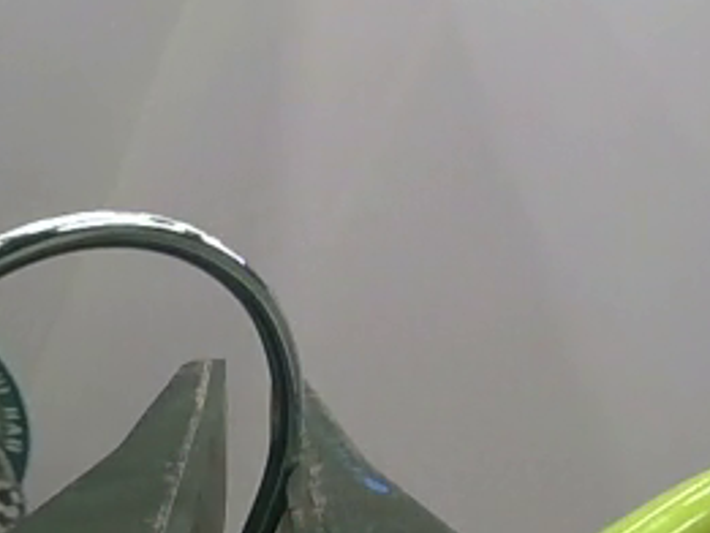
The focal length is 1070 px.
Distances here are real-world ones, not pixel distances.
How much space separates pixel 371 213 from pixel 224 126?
16.8cm

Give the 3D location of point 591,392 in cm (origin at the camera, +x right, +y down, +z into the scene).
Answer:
(16.4, 8.8, 76.3)

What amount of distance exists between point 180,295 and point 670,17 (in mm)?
473

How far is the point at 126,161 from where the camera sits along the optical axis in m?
0.994

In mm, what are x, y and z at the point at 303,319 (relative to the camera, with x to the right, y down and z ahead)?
(-44, 44, 889)

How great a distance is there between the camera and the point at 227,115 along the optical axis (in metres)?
0.927

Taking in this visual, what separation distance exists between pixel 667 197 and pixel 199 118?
16.33 inches

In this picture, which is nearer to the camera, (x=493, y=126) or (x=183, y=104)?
(x=493, y=126)

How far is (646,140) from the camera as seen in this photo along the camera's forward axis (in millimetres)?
740

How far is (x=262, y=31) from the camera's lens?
90.9 centimetres

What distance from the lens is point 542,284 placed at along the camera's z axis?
781 millimetres

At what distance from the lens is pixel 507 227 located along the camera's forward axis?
31.25 inches

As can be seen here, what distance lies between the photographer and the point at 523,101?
2.574ft

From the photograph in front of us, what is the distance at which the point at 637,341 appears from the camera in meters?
0.746

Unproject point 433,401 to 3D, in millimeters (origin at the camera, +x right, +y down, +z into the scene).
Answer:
(59, 103, 826)

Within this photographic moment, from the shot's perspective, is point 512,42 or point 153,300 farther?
point 153,300

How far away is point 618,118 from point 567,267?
109mm

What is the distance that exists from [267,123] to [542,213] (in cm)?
25.7

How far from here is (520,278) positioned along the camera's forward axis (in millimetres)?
788

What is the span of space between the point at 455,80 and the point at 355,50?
0.309ft
